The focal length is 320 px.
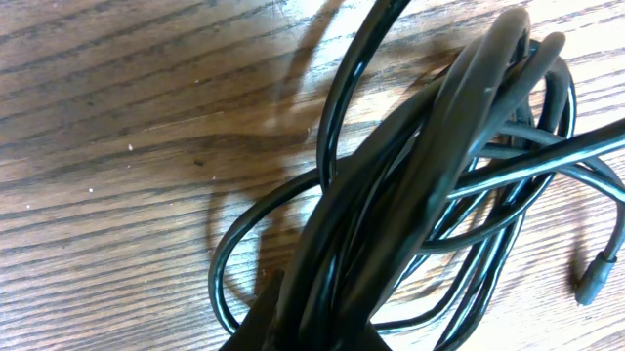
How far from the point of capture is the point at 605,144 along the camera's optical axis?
0.068 m

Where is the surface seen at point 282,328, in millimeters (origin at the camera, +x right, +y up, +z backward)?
(-6, -32, -66)

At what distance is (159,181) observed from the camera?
3.99 inches

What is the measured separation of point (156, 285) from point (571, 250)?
0.186m

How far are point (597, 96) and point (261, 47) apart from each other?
0.126m

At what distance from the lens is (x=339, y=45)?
0.095m

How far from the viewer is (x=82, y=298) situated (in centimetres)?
11.4

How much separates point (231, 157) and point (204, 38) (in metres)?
0.036

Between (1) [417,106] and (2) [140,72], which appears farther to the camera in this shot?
(2) [140,72]

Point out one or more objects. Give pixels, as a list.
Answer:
- cables (429,167)

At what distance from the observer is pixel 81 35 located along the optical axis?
0.269 ft

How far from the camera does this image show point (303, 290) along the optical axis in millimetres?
66

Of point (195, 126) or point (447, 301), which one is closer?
point (195, 126)

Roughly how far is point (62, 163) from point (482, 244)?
0.503 feet

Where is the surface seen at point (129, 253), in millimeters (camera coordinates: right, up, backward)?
(-64, -27, -110)

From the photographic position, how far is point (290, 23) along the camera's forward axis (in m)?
0.090

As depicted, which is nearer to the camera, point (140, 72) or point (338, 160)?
point (140, 72)

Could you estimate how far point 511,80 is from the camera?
0.201 ft
